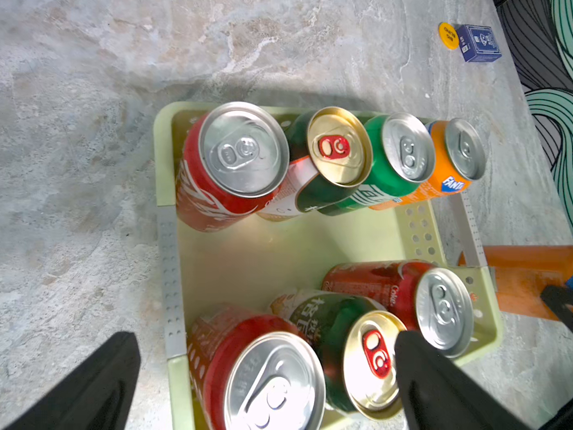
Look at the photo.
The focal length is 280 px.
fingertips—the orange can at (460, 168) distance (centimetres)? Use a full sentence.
The straight-line distance between the gripper tips and the orange can at (460, 168) is 22.4 cm.
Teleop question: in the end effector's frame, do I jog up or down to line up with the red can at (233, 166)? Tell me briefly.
Go up.
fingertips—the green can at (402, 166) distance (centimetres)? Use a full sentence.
The straight-line distance between the gripper tips and the green can at (402, 166) is 16.4 cm.
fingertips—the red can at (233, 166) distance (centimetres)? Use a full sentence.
The straight-line distance between the gripper tips and the red can at (233, 166) is 8.5 cm.
